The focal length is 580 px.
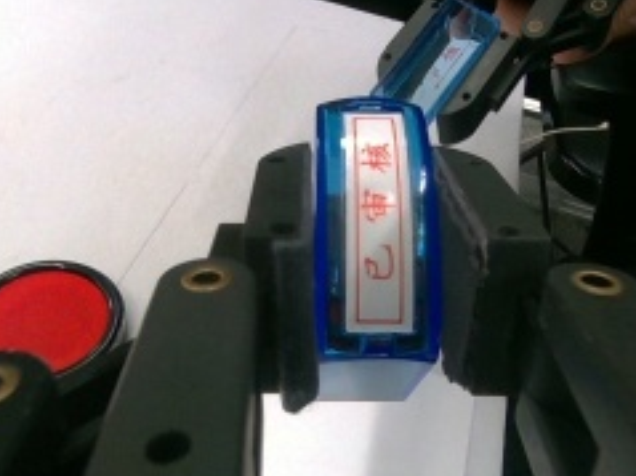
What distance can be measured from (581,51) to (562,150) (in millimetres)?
665

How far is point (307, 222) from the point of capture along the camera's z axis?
9.0cm

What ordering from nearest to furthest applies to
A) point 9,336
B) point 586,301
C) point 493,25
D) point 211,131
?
point 586,301 < point 493,25 < point 9,336 < point 211,131

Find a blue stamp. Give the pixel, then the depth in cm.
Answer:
(379, 243), 10.2 cm

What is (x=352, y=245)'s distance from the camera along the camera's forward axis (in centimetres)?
10.2

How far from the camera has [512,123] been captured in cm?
43.7

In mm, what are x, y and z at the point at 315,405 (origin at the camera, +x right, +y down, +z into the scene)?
(-1, 76, 259)

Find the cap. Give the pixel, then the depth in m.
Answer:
[440,57], 0.205 m

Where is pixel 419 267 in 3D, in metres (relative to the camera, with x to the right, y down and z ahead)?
(0.018, 0.005, 0.101)

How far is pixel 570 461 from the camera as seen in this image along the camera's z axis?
2.87 inches

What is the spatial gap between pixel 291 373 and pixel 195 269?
0.024m

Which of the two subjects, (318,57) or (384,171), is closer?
(384,171)

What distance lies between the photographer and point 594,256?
46.8cm

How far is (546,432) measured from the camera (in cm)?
7.9

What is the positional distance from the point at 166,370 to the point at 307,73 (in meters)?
0.405

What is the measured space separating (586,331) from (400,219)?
1.63 inches

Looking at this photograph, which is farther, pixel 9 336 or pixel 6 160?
pixel 6 160

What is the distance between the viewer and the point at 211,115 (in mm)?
389

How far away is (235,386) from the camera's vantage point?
0.061m
